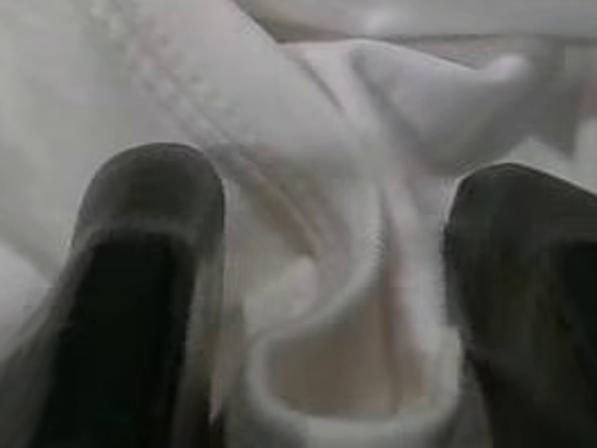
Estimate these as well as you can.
### How far is the white garment seen at [331, 369] from me, looking through this camera (centimetres)? Number only.
8.7

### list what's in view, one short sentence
Two dark gripper fingers and some white fabric with stitched seams.

### Measure the white garment seen at [331, 369] to point [448, 324], straight line. (Unit: centimetres) Number only.
1.4

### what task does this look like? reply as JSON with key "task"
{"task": "picking up or handling white fabric"}

### Estimate how far point [591, 16] lies from point [568, 306] in the physical scene. (Unit: centimetres) Number only.
5.8

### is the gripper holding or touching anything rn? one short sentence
The fingers are on either side of a fold of white fabric, but it's not clear whether they're touching it.

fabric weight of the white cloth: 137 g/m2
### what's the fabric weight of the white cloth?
137 g/m2

### So how far away from us is point [448, 324] in this picture (centimetres)? Number only.
9.3

